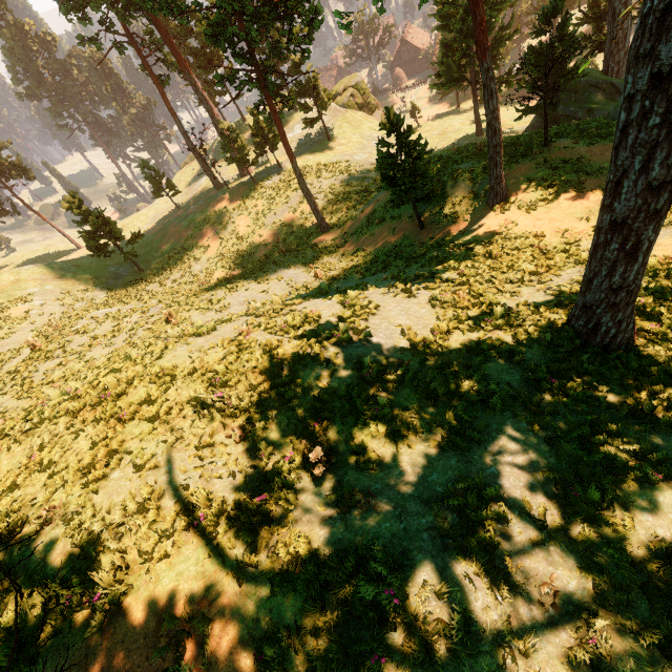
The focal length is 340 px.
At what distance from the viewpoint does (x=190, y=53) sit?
4334 cm

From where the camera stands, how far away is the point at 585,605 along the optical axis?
4262mm

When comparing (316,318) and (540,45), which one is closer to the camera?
(316,318)

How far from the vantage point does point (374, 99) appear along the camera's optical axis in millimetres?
48125

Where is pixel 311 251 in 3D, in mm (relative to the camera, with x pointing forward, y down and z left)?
(27031, -6800, 1985)

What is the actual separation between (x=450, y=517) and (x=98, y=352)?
18439 mm

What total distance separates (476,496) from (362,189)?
30.2 metres

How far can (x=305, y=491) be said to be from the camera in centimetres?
568

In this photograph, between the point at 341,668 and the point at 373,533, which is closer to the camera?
the point at 341,668

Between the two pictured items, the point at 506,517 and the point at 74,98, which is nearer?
the point at 506,517

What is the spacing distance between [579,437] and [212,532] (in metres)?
6.52

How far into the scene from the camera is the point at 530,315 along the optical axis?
29.9ft

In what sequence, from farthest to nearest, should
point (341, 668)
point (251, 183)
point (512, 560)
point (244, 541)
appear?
1. point (251, 183)
2. point (244, 541)
3. point (512, 560)
4. point (341, 668)

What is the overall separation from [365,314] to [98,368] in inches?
525

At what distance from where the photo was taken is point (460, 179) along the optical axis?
739 inches

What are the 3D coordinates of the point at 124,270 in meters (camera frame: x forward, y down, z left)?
(35.53, -6.94, 22.37)

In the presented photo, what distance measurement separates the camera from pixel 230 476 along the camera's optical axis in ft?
19.9

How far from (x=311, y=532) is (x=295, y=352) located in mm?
3988

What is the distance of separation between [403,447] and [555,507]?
246cm

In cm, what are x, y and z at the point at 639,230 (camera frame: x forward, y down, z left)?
(570, -179, -515)

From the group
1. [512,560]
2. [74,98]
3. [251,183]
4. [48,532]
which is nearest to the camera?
[512,560]

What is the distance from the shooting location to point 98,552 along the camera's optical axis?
5.22 m

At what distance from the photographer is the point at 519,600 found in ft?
14.0
